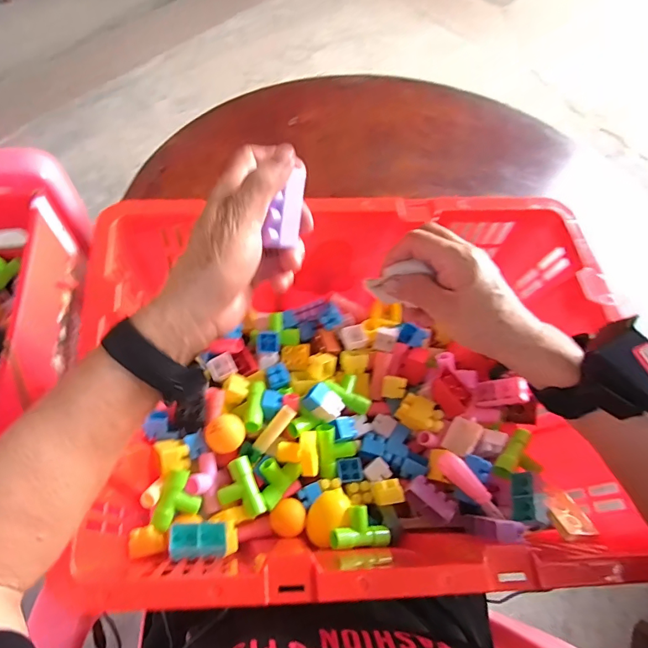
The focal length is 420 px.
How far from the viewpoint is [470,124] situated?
0.805 m

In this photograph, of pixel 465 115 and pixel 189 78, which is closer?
pixel 465 115

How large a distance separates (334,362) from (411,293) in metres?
0.164

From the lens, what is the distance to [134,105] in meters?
1.439

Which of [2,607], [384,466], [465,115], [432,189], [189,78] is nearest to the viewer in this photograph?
[2,607]

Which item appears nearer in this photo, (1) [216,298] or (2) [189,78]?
(1) [216,298]

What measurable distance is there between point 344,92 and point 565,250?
49.4 cm

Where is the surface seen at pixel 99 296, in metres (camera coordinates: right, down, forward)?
(-0.199, -0.024, 0.350)

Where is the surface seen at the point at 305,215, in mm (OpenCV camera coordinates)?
(-16, -71, 294)

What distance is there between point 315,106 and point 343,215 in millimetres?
405

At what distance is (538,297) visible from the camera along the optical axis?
0.497 meters

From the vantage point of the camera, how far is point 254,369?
1.567 ft

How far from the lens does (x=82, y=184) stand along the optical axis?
124.2cm

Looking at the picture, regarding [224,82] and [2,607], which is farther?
[224,82]

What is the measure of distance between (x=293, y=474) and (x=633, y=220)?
1631 mm

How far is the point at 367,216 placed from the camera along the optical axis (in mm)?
450

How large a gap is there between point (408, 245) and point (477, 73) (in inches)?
63.56

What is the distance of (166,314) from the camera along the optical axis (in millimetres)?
231

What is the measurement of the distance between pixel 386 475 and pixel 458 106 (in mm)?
676

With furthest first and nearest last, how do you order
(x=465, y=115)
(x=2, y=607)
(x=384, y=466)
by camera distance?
(x=465, y=115), (x=384, y=466), (x=2, y=607)

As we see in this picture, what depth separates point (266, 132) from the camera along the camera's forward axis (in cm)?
73.2

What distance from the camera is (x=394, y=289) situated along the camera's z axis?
356mm

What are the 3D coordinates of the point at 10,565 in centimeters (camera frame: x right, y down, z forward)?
(-17.1, 13.1, 19.2)
